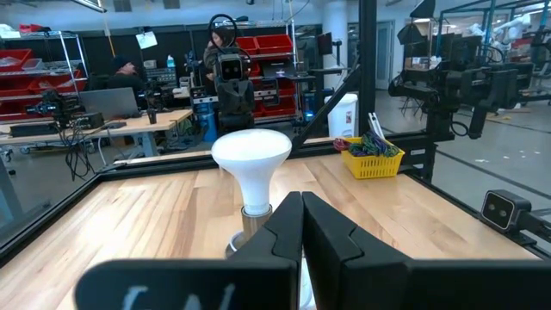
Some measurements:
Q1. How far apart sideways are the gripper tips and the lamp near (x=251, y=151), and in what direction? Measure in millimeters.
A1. left 39

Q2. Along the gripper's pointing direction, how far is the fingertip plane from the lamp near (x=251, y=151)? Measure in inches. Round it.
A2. 8

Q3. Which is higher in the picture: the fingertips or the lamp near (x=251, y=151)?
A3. the lamp near (x=251, y=151)

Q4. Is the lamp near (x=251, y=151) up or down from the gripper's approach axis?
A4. down

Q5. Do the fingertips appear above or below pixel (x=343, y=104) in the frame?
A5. below

